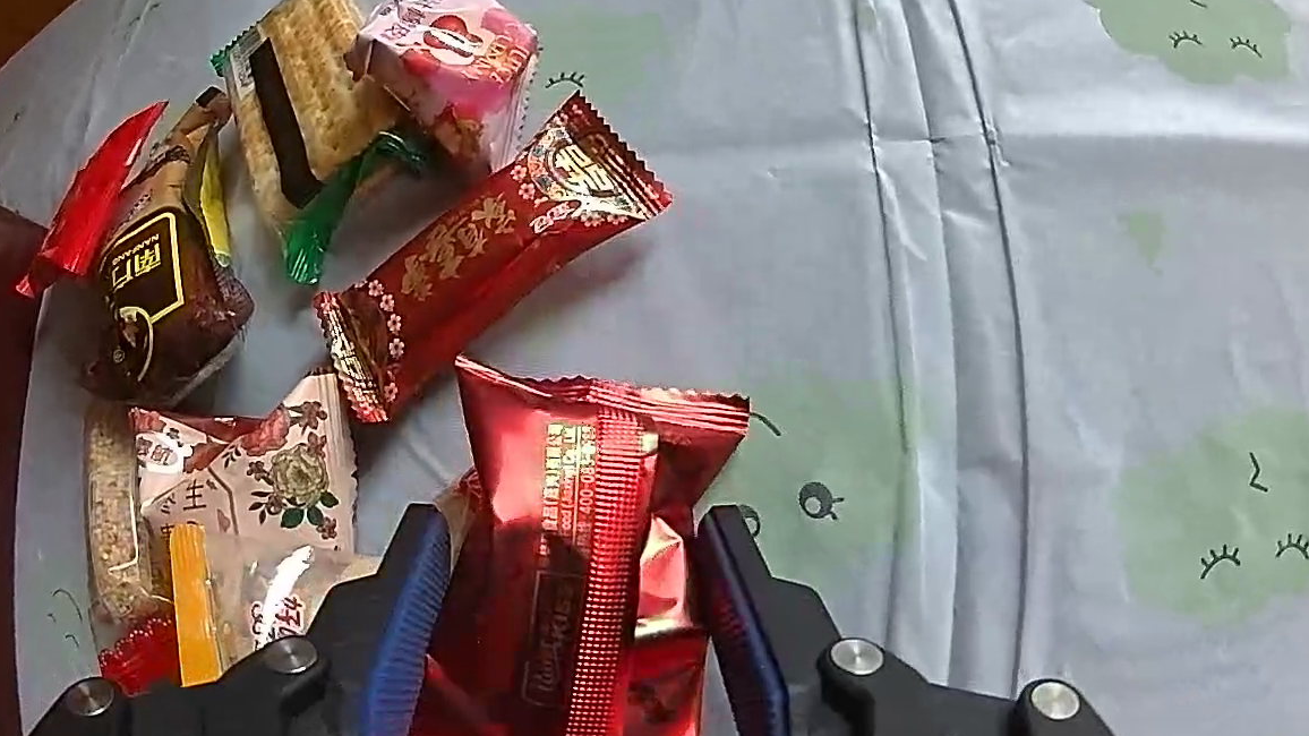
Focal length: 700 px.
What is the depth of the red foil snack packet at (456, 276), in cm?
15.3
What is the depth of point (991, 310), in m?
0.12
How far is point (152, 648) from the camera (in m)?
0.14
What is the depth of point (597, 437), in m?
0.11
